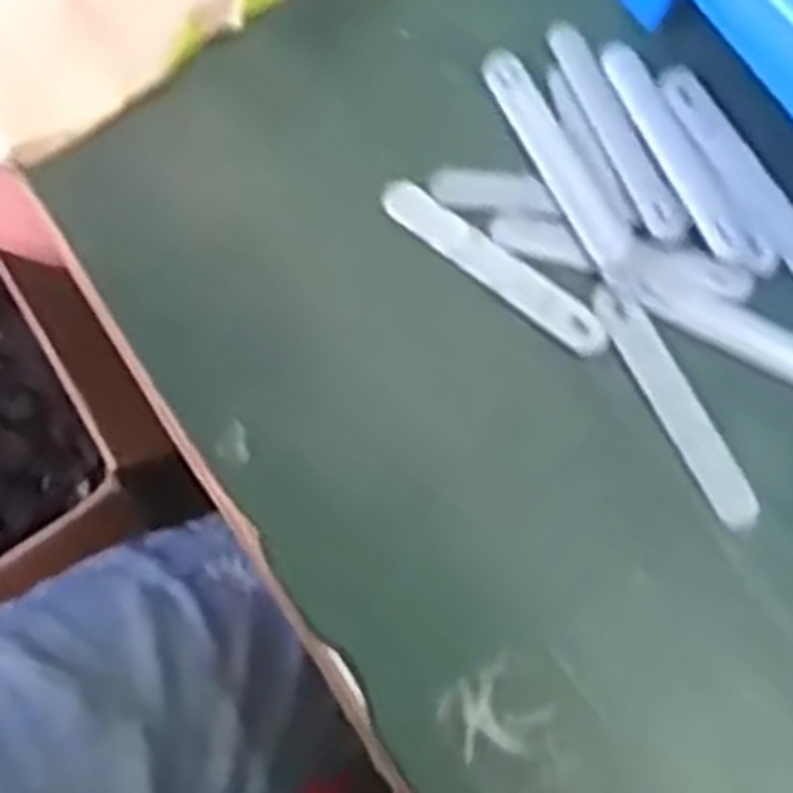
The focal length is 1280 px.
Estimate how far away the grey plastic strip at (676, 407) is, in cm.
45.1
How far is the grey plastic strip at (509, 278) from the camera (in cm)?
46.3
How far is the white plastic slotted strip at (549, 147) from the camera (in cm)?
47.5
